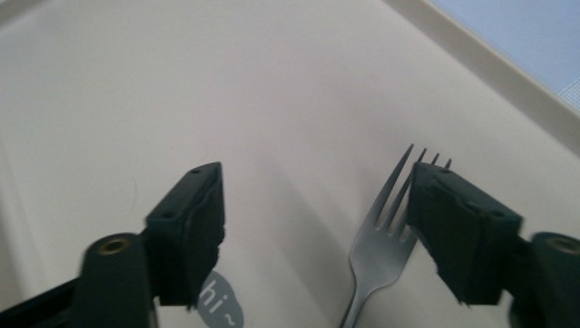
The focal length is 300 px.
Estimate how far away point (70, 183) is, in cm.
16.8
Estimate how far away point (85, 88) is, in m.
0.191
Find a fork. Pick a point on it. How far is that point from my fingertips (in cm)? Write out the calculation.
Where the fingertips would meet: at (313, 181), depth ≈ 11.2 cm
Fork: at (380, 249), depth ≈ 13.6 cm
Ahead = object depth − fingertip depth = 13.6 − 11.2 = 2.4 cm
Right of the fingertips ≈ 3.3 cm
Down from the fingertips ≈ 3.3 cm
Distance = √(ahead² + right² + down²) = √(2.4² + 3.3² + 3.3²) = 5.2 cm
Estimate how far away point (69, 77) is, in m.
0.196
